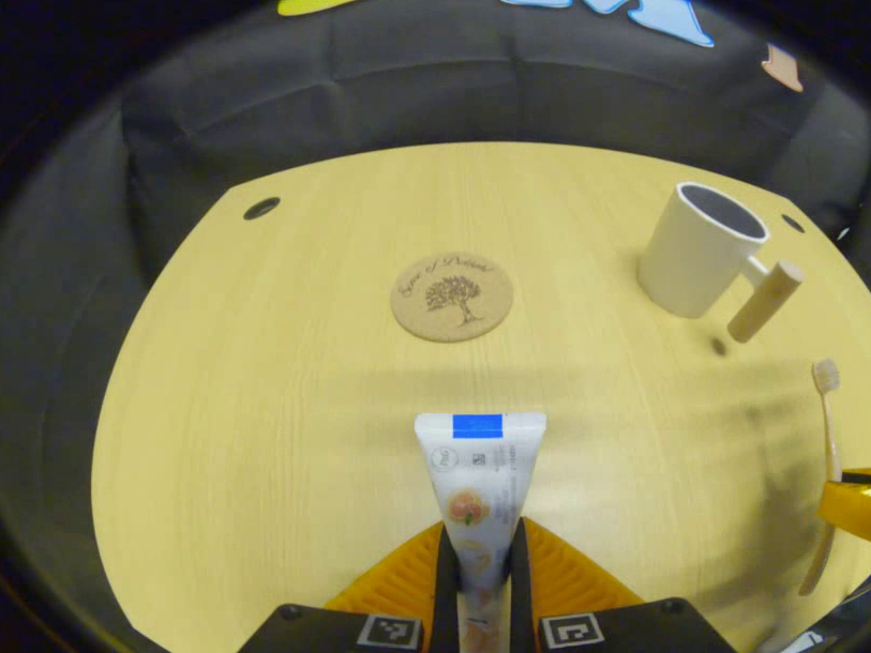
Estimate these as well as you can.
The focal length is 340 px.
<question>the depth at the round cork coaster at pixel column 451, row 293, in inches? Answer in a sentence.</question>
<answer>The z-distance from the camera to the round cork coaster at pixel column 451, row 293 is 11.0 in.</answer>
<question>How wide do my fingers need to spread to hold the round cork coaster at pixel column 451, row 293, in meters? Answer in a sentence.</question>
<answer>The round cork coaster at pixel column 451, row 293 is roughly 0.103 m across.</answer>
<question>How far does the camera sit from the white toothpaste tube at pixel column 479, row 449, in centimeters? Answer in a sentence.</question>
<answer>The range from the camera to the white toothpaste tube at pixel column 479, row 449 is 10.7 cm.</answer>
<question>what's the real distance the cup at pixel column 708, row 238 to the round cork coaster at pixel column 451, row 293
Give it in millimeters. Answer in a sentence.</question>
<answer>Going straight from the cup at pixel column 708, row 238 to the round cork coaster at pixel column 451, row 293 covers 216 mm.</answer>
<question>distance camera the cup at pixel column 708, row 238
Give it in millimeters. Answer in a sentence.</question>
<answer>From the viewpoint of this photo, the cup at pixel column 708, row 238 is 194 mm away.</answer>
